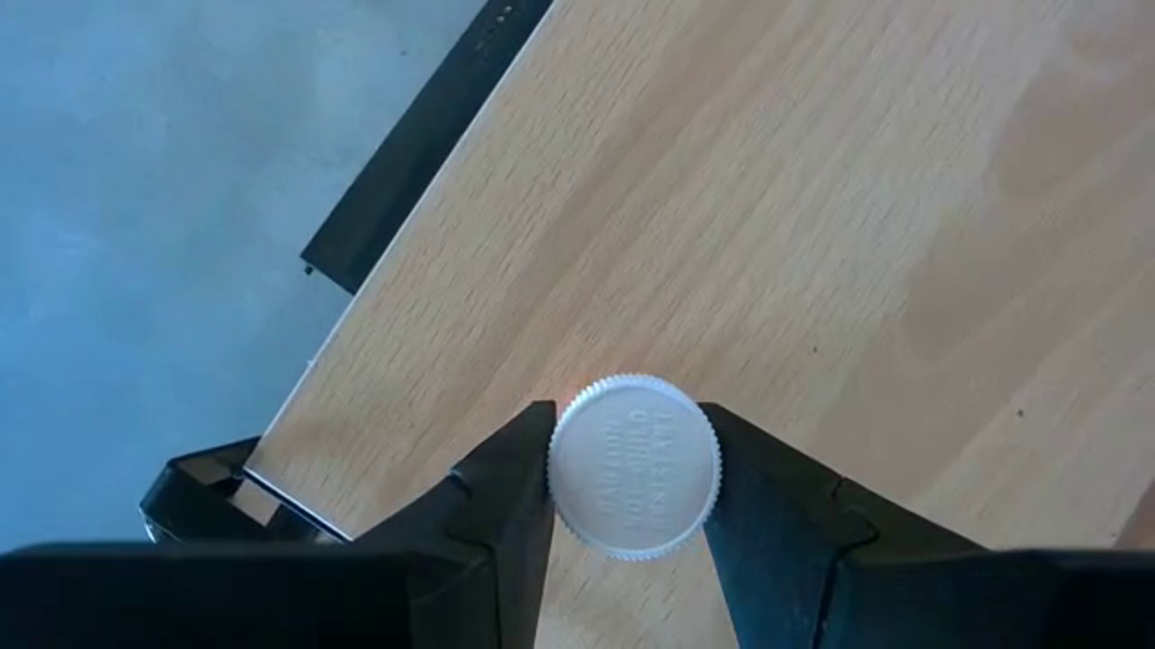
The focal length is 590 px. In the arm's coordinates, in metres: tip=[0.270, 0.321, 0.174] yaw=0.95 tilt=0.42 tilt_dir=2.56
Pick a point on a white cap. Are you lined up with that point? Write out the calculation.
White cap: at (632, 464)
Spot straight below the gripper: (635, 431)
Error right in the picture ≈ -0.002 m
Error up in the picture ≈ -0.002 m
Picture right, in the arm's axes = (cos(yaw), sin(yaw)) = (cos(0.95), sin(0.95)) = (0.582, 0.813)
Picture up, in the arm's axes = (-sin(yaw), cos(yaw)) = (-0.813, 0.582)
Move = error right × picture right + error up × picture up = -0.002 × (0.582, 0.813) + (-0.002) × (-0.813, 0.582) = (0.000, -0.003) m
Target = tip + move = (0.270, 0.321) + (0.000, -0.003) = (0.270, 0.318) m
Distance to move = √(0.000² + (-0.003)²) = 0.003 m
Lined up (within 0.02 m)? 0.003 < 0.02, so yes
